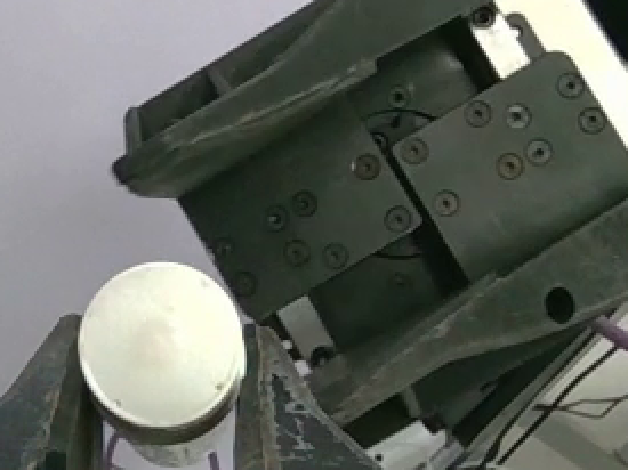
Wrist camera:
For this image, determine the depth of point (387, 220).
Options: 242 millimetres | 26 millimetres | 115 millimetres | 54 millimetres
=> 242 millimetres
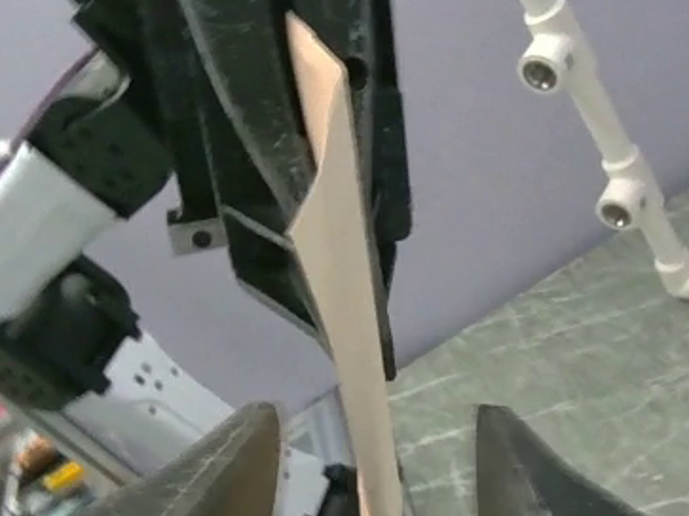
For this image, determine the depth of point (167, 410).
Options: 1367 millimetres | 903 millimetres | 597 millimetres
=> 597 millimetres
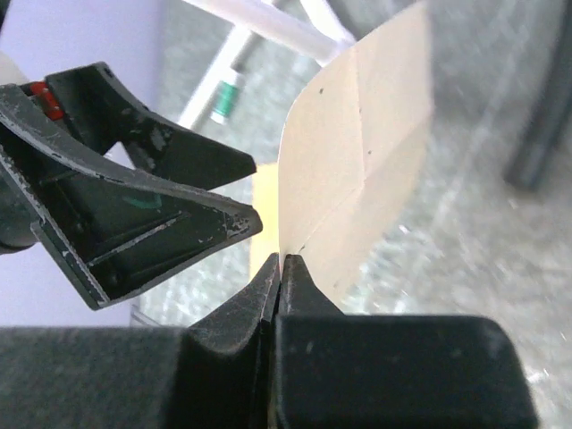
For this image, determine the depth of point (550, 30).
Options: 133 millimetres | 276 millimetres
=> 276 millimetres
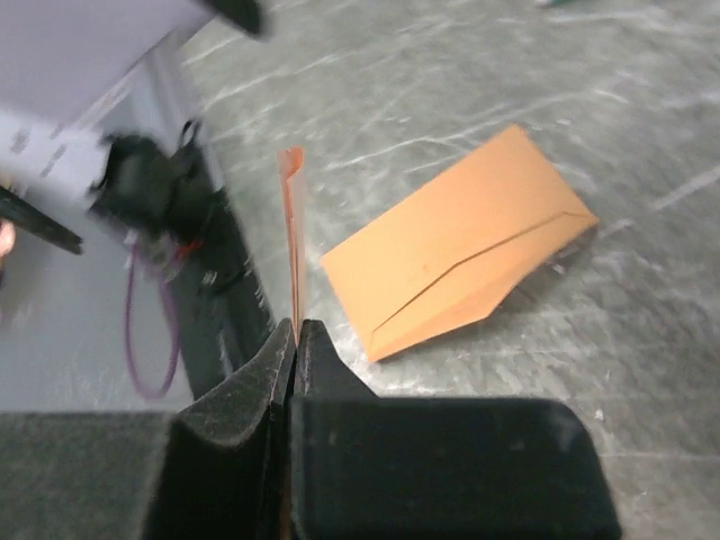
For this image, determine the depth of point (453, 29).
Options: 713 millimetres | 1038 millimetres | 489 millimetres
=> 489 millimetres
